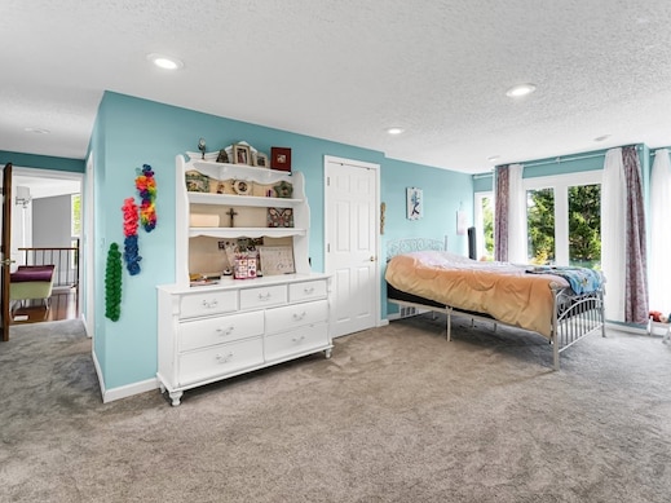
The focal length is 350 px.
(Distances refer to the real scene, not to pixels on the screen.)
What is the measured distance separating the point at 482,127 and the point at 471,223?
3113 millimetres

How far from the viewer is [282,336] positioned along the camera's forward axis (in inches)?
126

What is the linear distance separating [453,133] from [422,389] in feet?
8.81

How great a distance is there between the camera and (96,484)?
1.85m

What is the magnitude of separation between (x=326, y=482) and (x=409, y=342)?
2401 millimetres

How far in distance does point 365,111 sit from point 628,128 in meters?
2.85

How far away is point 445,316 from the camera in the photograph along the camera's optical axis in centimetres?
520

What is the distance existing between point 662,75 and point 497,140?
1.79m

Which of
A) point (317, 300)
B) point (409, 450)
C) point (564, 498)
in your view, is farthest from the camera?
point (317, 300)

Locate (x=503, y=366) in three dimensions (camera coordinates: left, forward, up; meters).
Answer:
(-1.59, 3.26, -1.08)

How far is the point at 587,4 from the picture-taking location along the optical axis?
1595mm

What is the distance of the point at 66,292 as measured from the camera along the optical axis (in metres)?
7.70

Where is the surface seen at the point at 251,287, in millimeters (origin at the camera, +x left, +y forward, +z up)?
(696, 2998, -301)

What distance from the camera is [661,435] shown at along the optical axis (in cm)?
211

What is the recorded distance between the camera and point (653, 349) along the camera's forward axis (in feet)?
11.9

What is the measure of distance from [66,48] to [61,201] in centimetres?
878

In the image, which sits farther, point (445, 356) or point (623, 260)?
point (623, 260)

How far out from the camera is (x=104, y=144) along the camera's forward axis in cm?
280

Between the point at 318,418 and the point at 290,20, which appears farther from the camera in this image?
the point at 318,418

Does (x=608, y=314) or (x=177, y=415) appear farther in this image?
(x=608, y=314)

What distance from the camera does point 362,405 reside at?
2590 mm

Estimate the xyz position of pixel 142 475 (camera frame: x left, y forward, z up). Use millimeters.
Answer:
(1000, 1915, -1167)

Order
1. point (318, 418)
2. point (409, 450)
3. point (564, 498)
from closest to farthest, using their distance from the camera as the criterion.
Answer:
point (564, 498), point (409, 450), point (318, 418)
